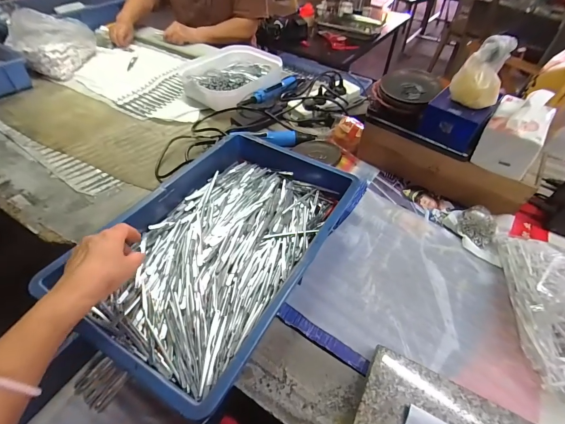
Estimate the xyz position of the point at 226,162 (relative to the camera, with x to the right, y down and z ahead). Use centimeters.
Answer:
(-11.7, -10.5, 62.8)

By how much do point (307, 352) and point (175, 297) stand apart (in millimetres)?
201

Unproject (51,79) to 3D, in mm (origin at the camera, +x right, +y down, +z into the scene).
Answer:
(-697, -401, 936)

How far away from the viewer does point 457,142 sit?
0.518m

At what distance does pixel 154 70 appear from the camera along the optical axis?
0.980 meters

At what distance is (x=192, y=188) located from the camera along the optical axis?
565 mm

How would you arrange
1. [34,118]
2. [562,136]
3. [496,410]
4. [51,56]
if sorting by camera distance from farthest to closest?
[51,56] → [34,118] → [562,136] → [496,410]

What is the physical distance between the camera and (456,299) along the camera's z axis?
0.453 metres

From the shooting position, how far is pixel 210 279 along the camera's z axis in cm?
44.1

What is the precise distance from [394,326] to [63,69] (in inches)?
44.47

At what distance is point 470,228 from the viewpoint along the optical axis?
53.8 cm

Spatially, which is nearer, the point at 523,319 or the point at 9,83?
the point at 523,319

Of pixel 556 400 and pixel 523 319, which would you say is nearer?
pixel 556 400

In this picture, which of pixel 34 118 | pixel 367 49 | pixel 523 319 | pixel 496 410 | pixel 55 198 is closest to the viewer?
pixel 496 410

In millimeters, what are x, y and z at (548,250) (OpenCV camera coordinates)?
(421, 61, 441)

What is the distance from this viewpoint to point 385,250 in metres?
0.520

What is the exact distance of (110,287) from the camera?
33.0cm

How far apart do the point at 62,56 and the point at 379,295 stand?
1.109m

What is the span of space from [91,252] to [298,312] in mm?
280

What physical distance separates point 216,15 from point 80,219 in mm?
1005

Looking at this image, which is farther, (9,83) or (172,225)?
(9,83)

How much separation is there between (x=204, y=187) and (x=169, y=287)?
21.6 cm

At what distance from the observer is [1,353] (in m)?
0.268
